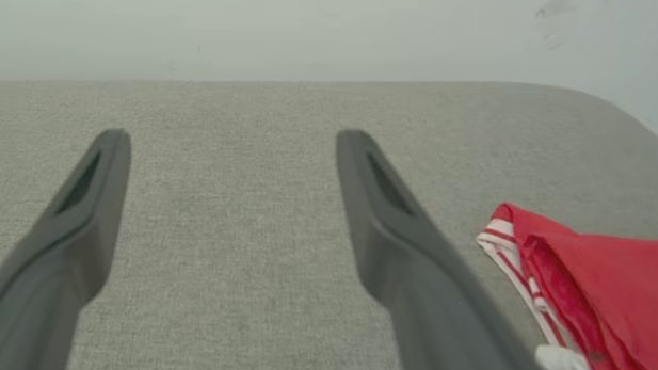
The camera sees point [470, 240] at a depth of 35.3 cm.
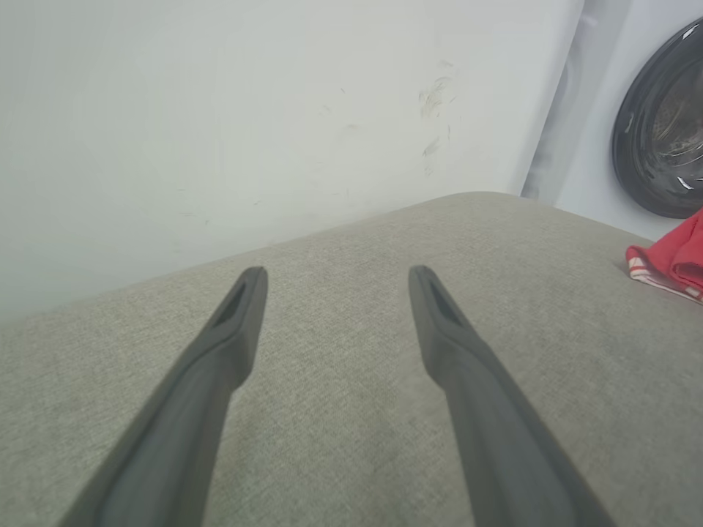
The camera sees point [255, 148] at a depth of 44.8 cm.
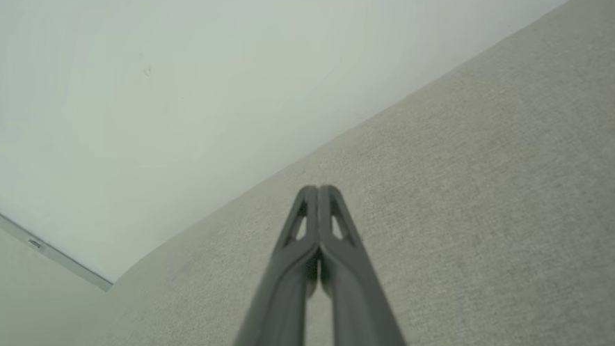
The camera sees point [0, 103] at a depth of 74.7 cm.
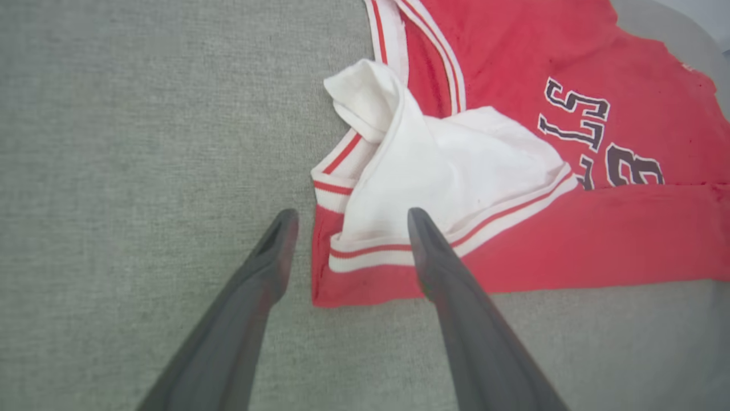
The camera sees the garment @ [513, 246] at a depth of 17.7 cm.
